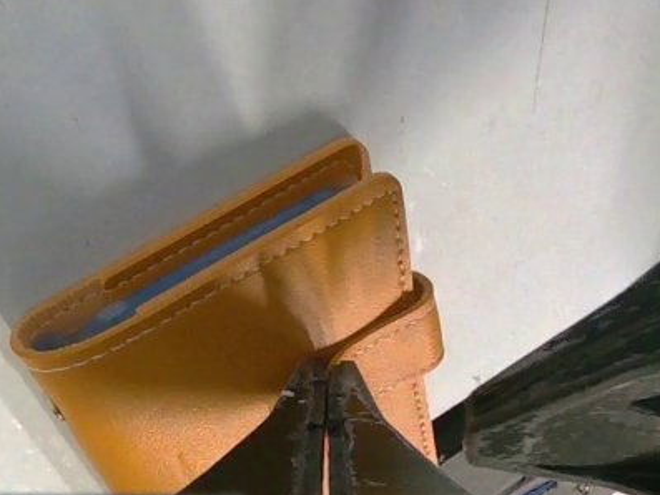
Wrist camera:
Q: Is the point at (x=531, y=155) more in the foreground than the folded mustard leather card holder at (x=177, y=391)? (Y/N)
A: N.
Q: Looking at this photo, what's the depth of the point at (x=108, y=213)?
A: 4.8 inches.
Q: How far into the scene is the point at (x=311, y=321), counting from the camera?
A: 5.5 inches.
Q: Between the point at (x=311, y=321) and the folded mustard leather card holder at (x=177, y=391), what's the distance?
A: 1.2 inches.
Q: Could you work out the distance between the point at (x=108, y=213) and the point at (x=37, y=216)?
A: 0.5 inches.
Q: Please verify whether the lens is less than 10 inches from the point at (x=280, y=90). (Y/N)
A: Y.
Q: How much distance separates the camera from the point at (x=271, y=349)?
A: 5.4 inches.
